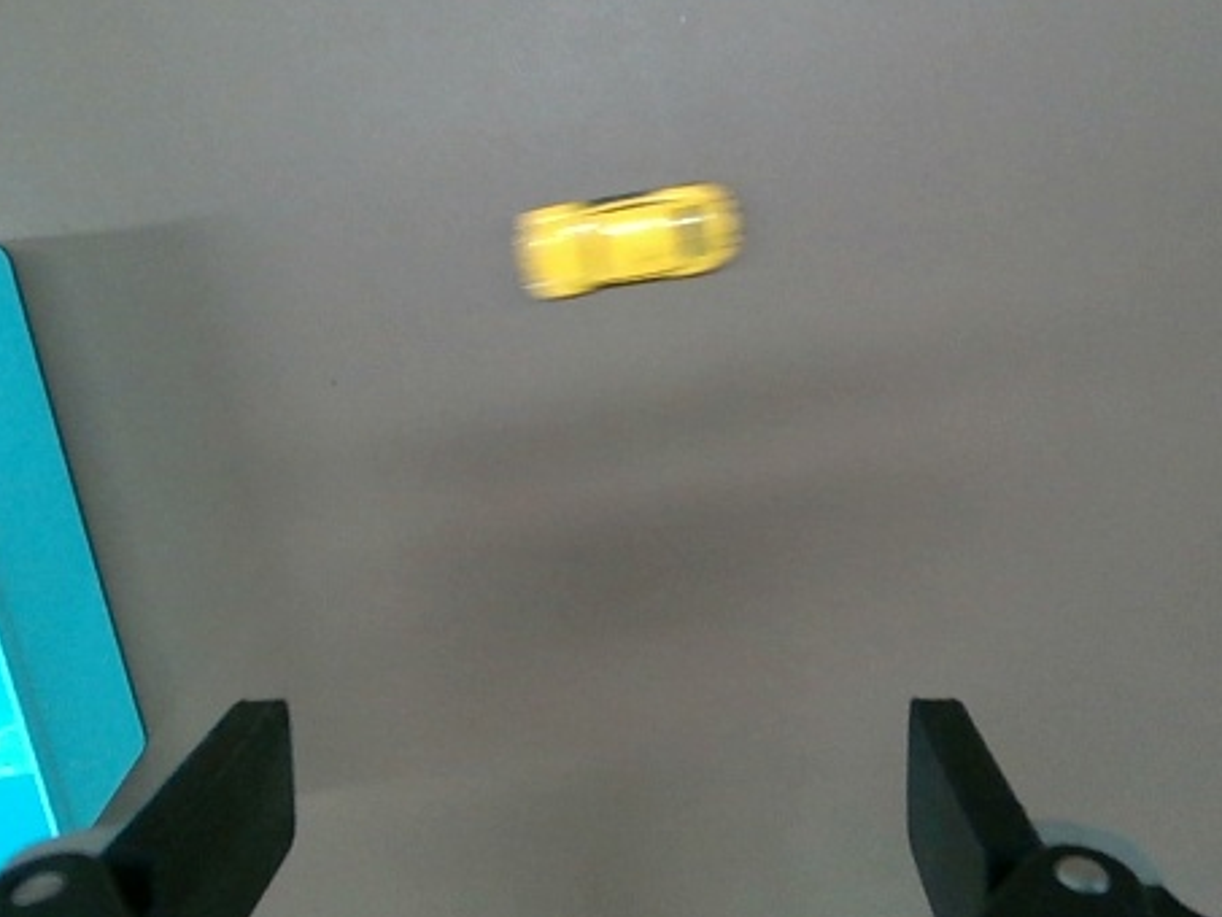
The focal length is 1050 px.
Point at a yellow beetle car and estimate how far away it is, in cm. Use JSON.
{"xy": [675, 230], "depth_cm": 55.6}
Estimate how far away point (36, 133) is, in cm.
54.6
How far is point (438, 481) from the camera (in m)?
0.578
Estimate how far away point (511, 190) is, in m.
0.553
